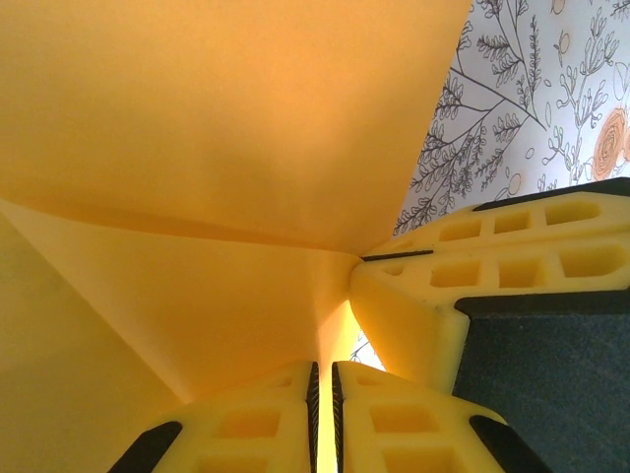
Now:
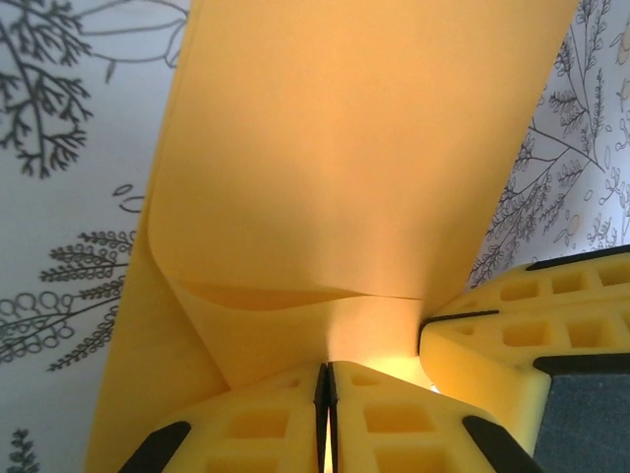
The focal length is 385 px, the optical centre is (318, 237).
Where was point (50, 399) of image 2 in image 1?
out of view
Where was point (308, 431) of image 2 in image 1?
on the gripper
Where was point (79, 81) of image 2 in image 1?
out of view
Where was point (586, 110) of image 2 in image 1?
[520, 60]
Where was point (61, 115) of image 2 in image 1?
out of view
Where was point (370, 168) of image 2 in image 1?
[262, 96]
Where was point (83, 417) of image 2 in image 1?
out of view
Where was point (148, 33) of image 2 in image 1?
out of view
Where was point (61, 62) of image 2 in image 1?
out of view
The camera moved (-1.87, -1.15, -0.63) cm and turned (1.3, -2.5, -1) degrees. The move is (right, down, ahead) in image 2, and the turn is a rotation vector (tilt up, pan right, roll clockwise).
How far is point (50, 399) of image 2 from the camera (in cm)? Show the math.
Match in image 1: out of view, so can't triangulate
Depth by eye ≈ 6.0 cm
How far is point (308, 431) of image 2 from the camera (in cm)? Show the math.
Match in image 1: it moves with the camera, so can't triangulate
Depth by eye ≈ 6.2 cm
